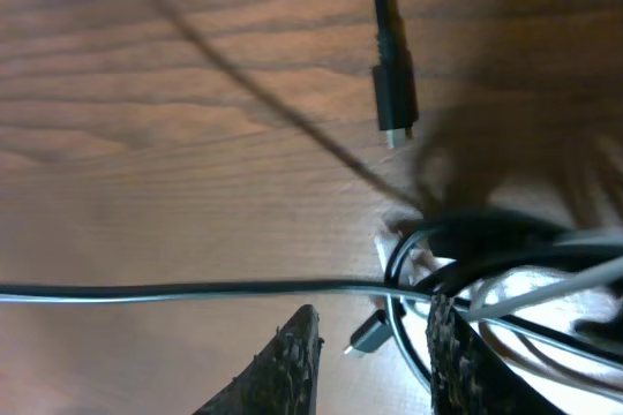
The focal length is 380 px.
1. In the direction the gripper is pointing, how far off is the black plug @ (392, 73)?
2.3in ahead.
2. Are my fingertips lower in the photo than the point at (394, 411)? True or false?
False.
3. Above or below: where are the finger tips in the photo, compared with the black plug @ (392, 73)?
In the photo, the finger tips are below the black plug @ (392, 73).
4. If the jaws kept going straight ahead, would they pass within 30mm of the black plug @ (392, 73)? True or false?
false
